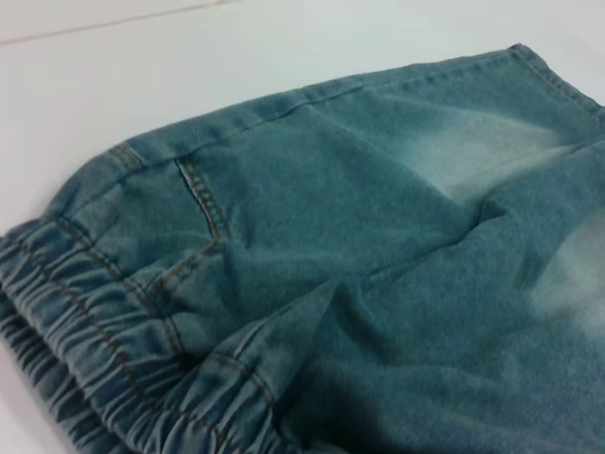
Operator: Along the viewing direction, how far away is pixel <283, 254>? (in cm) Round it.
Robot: 29 cm.
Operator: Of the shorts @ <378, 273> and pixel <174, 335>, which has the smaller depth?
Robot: Pixel <174, 335>.
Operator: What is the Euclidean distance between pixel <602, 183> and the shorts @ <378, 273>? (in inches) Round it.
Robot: 8 in.
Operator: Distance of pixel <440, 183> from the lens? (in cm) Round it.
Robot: 38 cm.
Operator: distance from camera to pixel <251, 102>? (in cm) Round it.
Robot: 37 cm.
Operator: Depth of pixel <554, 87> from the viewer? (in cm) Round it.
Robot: 52 cm.
